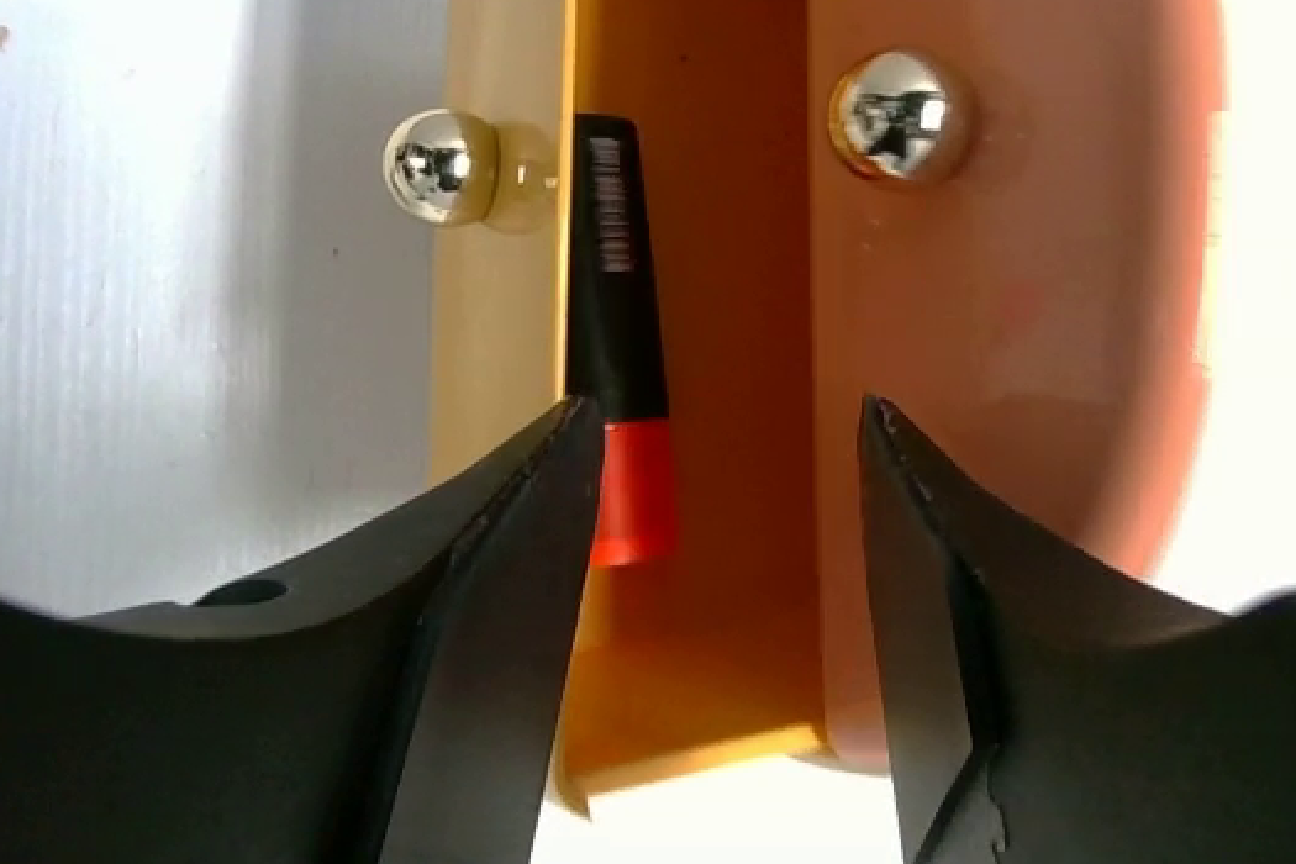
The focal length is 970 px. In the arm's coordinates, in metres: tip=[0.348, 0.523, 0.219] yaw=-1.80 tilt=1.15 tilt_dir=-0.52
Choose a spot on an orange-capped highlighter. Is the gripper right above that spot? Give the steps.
Orange-capped highlighter: pixel (610, 346)
Going straight down, the gripper lands at: (421, 451)
Offset right in the picture ≈ 0.013 m
Offset up in the picture ≈ 0.022 m
Picture right, in the arm's axes = (cos(yaw), sin(yaw)) = (cos(-1.80), sin(-1.80)) = (-0.227, -0.974)
Picture up, in the arm's axes = (-sin(yaw), cos(yaw)) = (0.974, -0.227)
Move = offset right × picture right + offset up × picture up = 0.013 × (-0.227, -0.974) + 0.022 × (0.974, -0.227) = (0.018, -0.018) m
Target = tip + move = (0.348, 0.523) + (0.018, -0.018) = (0.366, 0.505) m
Distance to move = √(0.018² + (-0.018)²) = 0.025 m
Lined up (within 0.02 m)? 0.025 ≥ 0.02, so no
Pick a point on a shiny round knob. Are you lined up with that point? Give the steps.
Shiny round knob: pixel (897, 112)
Going straight down, the gripper lands at: (421, 451)
Offset right in the picture ≈ 0.016 m
Offset up in the picture ≈ 0.047 m
Picture right, in the arm's axes = (cos(yaw), sin(yaw)) = (cos(-1.80), sin(-1.80)) = (-0.227, -0.974)
Picture up, in the arm's axes = (-sin(yaw), cos(yaw)) = (0.974, -0.227)
Move = offset right × picture right + offset up × picture up = 0.016 × (-0.227, -0.974) + 0.047 × (0.974, -0.227) = (0.042, -0.026) m
Target = tip + move = (0.348, 0.523) + (0.042, -0.026) = (0.390, 0.497) m
Distance to move = √(0.042² + (-0.026)²) = 0.049 m
Lined up (within 0.02 m)? 0.049 ≥ 0.02, so no
